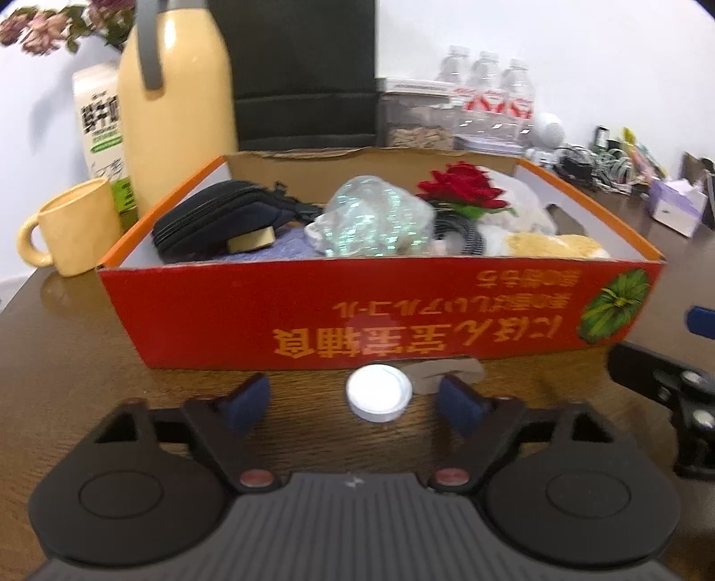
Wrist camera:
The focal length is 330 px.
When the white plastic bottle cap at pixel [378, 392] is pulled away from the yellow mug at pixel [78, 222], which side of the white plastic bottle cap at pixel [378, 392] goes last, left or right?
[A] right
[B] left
B
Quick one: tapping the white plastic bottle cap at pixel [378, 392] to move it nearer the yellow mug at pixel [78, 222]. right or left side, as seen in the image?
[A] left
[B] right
B
